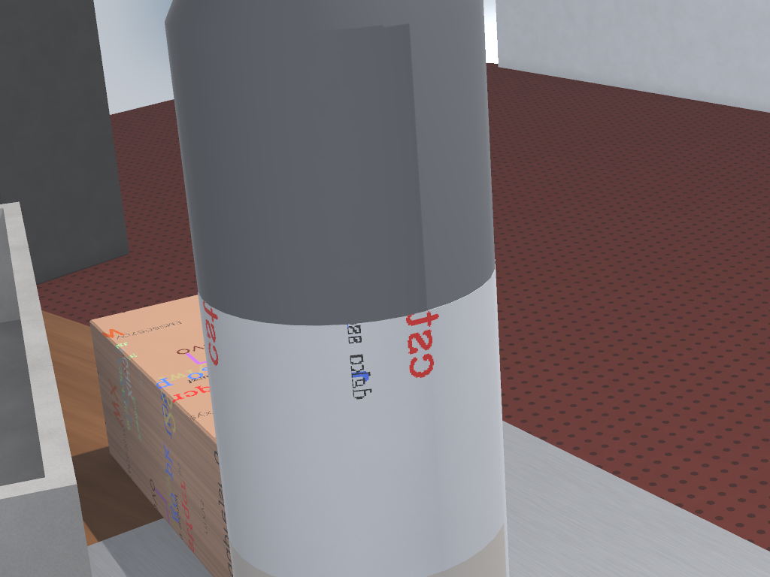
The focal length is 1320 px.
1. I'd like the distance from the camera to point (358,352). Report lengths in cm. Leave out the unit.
35.4
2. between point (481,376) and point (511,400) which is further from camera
point (511,400)
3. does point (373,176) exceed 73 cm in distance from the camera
No.
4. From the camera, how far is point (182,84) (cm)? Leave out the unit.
35.2
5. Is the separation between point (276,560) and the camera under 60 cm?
Yes.
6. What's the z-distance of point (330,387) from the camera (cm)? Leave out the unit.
35.7
